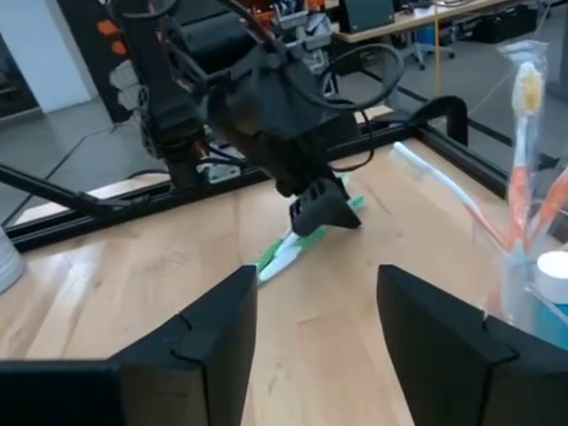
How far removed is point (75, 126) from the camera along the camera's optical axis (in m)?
4.754

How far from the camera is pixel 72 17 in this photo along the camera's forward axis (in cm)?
368.8

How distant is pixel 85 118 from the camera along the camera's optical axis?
16.382ft

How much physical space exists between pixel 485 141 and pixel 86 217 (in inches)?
89.27

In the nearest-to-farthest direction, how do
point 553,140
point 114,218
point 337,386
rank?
point 337,386 → point 114,218 → point 553,140

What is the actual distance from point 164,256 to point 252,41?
288mm

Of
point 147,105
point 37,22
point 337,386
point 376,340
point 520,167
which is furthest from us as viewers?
point 37,22

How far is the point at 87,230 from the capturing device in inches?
24.26

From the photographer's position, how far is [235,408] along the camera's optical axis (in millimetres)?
79

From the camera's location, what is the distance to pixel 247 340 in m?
0.089

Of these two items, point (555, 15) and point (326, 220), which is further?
point (555, 15)

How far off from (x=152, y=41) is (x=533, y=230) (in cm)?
46.6

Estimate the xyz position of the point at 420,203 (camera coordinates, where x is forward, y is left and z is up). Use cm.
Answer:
(46.6, -16.1, 1.1)

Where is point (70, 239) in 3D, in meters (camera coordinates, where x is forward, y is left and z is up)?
(0.618, 0.341, -0.042)

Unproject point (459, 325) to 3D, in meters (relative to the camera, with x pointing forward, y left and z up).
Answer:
(0.070, -0.031, -0.020)

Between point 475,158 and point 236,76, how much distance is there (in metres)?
0.318

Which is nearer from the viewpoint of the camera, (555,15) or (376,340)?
(376,340)

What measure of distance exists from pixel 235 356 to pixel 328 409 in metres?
0.236

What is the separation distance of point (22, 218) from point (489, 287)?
0.769 m

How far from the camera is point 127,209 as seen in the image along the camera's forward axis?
61.1cm

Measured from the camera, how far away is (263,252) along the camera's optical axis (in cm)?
46.1

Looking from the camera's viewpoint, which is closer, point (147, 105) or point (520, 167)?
point (520, 167)

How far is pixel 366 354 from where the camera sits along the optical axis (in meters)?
0.311
